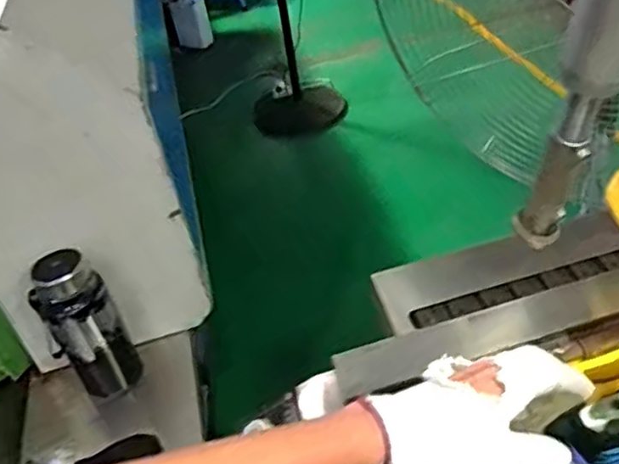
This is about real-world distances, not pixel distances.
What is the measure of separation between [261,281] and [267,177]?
39.2 centimetres

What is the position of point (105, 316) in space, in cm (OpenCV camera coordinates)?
(-27.3, 11.2, 96.6)

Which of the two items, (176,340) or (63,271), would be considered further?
(176,340)

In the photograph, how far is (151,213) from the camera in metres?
0.96

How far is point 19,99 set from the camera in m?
0.78

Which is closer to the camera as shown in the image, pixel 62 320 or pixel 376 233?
pixel 62 320

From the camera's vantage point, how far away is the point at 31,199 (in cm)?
90.6

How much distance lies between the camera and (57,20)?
1037 mm

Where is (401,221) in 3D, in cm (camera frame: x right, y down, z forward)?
(33.5, -3.9, 230.2)

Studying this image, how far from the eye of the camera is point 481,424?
0.46 m

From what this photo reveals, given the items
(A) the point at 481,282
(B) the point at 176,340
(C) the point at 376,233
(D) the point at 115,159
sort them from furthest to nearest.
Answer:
(C) the point at 376,233 > (B) the point at 176,340 > (D) the point at 115,159 > (A) the point at 481,282

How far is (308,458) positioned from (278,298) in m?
1.94

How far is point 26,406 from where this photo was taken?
107.6 centimetres

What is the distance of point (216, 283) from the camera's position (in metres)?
2.43

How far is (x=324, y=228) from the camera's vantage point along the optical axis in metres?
2.39

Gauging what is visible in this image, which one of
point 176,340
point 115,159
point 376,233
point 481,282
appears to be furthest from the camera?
point 376,233

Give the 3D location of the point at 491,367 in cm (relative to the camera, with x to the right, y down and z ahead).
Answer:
(12.9, 9.5, 45.2)

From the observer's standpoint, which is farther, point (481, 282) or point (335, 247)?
point (335, 247)

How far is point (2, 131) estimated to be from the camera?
0.81m

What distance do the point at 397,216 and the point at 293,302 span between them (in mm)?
474

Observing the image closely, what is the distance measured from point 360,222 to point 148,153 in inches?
59.91

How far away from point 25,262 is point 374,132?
1.85 m

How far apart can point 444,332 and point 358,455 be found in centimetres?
27.8
